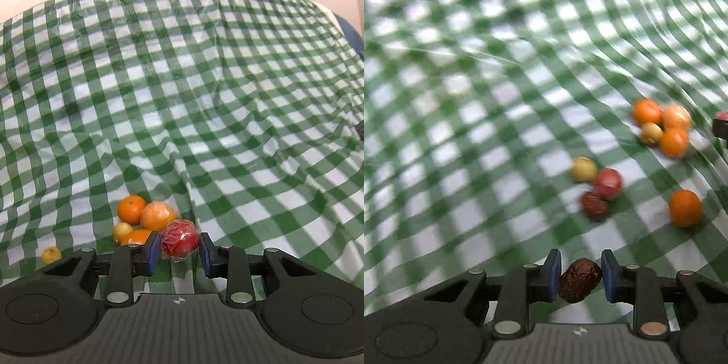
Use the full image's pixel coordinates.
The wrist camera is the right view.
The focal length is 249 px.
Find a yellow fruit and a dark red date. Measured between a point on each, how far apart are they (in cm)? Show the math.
Yellow fruit: at (584, 169), depth ≈ 26.6 cm
Dark red date: at (580, 283), depth ≈ 13.5 cm
Difference in the image plane ≈ 7.8 cm
Depth difference = 26.6 − 13.5 = 13.1 cm
Total distance = √(difference in the image plane² + depth difference²) = √(7.8² + 13.1²) = 15.2 cm
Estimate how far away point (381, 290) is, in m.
0.210
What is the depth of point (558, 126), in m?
0.320
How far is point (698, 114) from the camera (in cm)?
30.5
